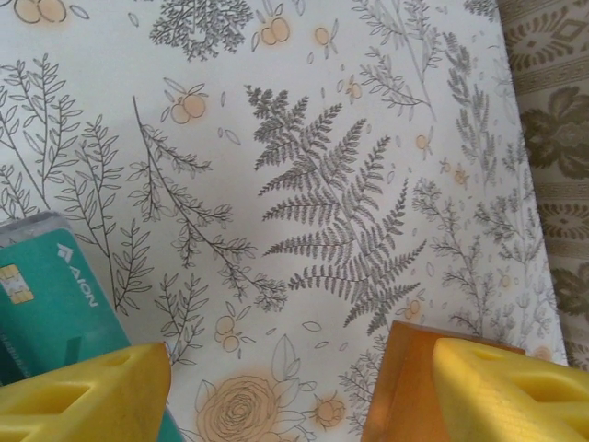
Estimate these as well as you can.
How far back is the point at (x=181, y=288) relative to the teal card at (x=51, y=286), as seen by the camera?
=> About 0.072m
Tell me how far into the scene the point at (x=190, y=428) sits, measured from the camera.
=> About 0.173m
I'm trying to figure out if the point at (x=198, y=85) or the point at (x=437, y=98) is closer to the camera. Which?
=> The point at (x=198, y=85)
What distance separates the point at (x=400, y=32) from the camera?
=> About 0.213m
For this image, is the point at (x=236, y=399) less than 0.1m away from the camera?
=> No
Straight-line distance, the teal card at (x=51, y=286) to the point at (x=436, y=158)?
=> About 0.217m
